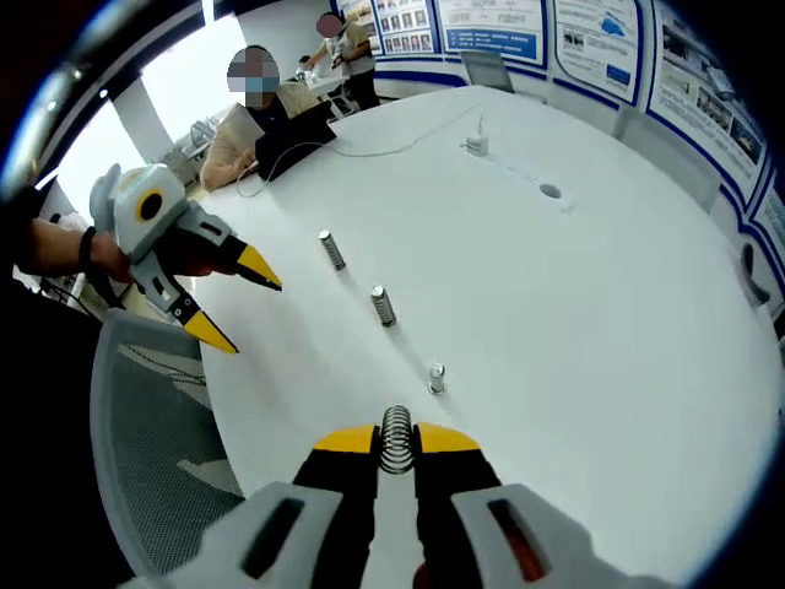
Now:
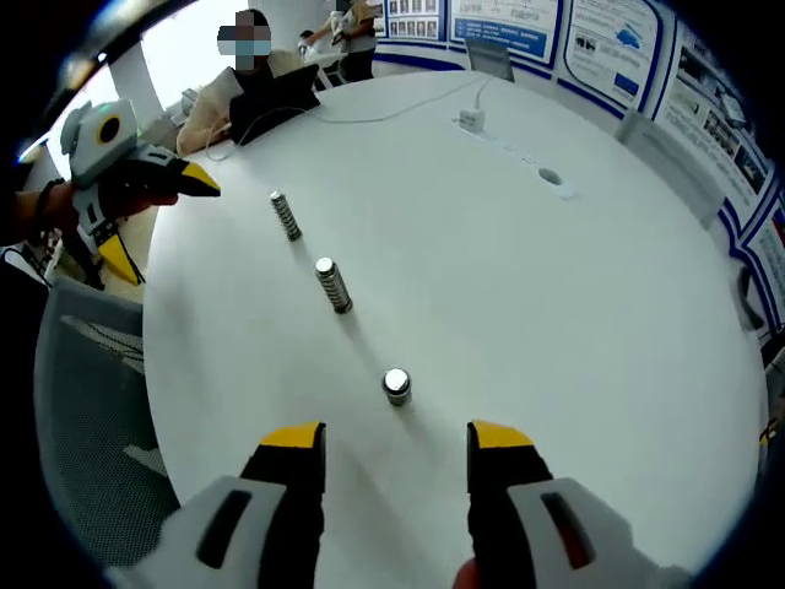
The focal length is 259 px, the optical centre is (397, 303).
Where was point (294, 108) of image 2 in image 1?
[313, 143]
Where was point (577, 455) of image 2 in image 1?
[585, 428]
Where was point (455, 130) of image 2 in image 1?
[463, 156]
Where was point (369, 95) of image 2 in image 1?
[381, 124]
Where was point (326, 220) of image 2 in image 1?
[365, 251]
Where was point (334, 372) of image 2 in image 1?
[386, 373]
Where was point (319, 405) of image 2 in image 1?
[376, 399]
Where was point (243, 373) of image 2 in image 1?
[308, 381]
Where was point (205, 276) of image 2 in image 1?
[260, 303]
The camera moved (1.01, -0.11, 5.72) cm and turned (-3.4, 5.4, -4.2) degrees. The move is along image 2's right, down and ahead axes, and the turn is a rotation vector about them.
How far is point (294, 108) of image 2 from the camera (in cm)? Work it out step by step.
In image 1: (313, 143)
Lens distortion: too large to triangulate
Estimated depth: about 44.5 cm
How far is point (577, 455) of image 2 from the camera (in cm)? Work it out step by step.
In image 1: (585, 428)
Lens distortion: too large to triangulate
Estimated depth: about 14.2 cm
